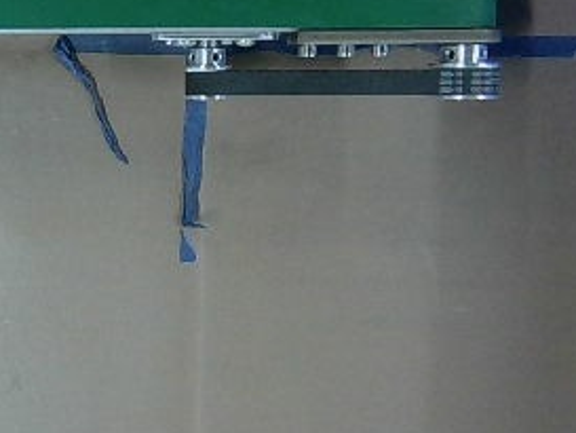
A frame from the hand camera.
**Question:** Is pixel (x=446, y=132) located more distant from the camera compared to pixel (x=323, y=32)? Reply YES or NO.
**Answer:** YES

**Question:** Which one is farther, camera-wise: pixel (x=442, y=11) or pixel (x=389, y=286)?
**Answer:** Pixel (x=389, y=286)

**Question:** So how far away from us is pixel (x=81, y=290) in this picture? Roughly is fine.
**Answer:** 0.45 meters

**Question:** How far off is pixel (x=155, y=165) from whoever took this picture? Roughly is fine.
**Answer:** 0.45 meters

